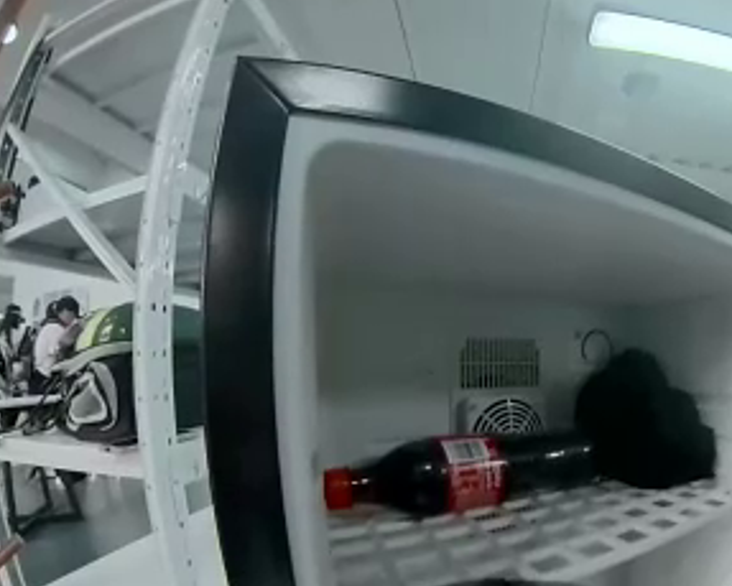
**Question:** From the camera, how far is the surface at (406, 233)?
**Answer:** 8.1 inches

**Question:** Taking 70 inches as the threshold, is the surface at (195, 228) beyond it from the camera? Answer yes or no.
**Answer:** No

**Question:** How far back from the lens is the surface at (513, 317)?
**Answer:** 13.9 inches

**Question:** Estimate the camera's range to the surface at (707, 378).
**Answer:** 10.3 inches

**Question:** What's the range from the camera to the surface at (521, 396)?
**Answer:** 13.2 inches

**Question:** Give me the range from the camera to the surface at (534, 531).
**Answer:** 8.2 inches

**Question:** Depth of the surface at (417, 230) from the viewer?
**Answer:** 7.9 inches

